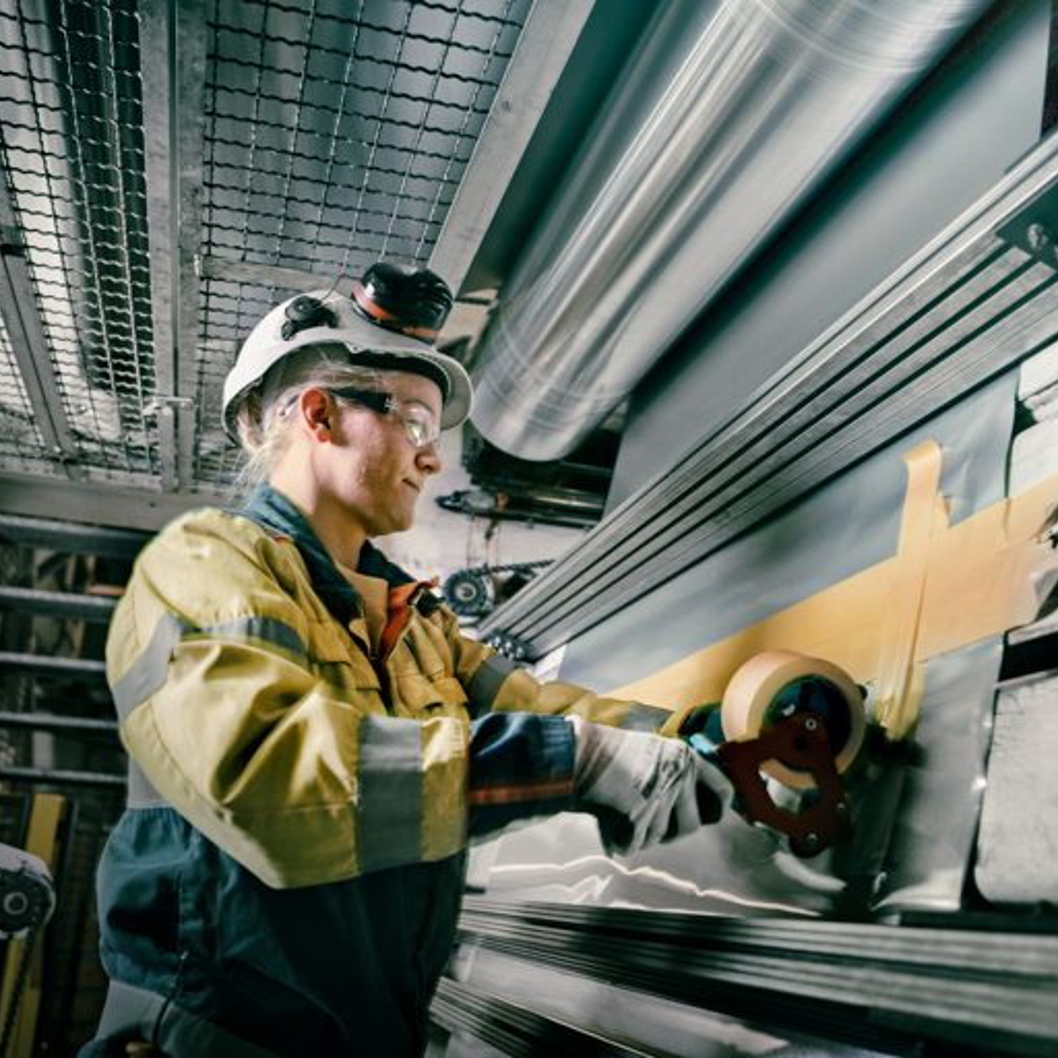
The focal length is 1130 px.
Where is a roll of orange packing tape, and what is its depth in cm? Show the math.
Pixel: (775, 680)
Edge pixels: (730, 680), (864, 736)
Size in the image = sqrt((864 - 730)^2 + (736 - 680)^2) = 145 px
Actual size: about 13.9 cm
Distance = focal length * actual size / size in the image = 1130 * 13.9 / 145 = 108.3 cm
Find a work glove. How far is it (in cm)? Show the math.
Pixel: (643, 786)
Edge pixels: (575, 763), (722, 813)
Size in the image = sqrt((722 - 575)^2 + (813 - 763)^2) = 155 px
Actual size: about 14.6 cm
Distance = focal length * actual size / size in the image = 1130 * 14.6 / 155 = 106.4 cm
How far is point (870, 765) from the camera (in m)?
1.130
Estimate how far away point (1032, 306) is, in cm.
106.3
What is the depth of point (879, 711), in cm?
114.1
